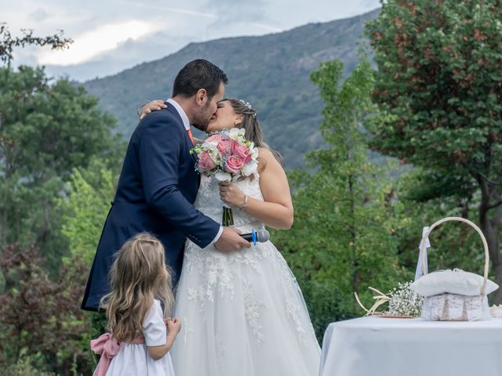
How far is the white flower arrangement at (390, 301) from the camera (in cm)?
428.5
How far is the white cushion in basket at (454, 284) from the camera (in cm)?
381.8
